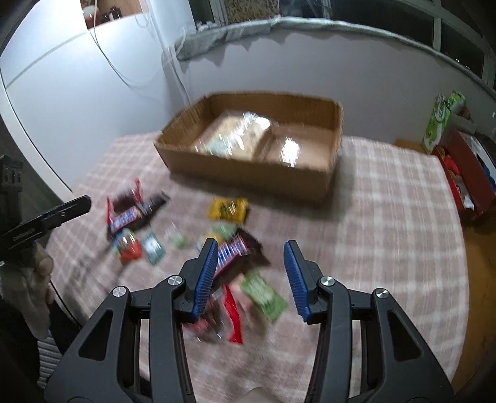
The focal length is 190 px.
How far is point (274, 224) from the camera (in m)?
0.217
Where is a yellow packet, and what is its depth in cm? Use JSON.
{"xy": [223, 209], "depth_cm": 23.5}
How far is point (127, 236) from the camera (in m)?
0.218
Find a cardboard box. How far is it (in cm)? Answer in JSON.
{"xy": [310, 121], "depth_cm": 29.9}
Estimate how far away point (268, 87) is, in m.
0.643
